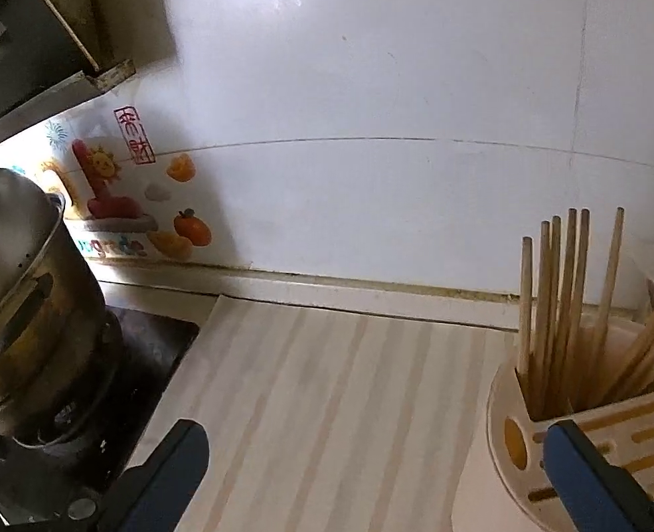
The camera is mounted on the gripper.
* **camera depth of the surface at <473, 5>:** 23.6 centimetres.
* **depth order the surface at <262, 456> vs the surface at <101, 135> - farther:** The surface at <101, 135>.
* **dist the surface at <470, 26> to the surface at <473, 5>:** 1.8 centimetres.
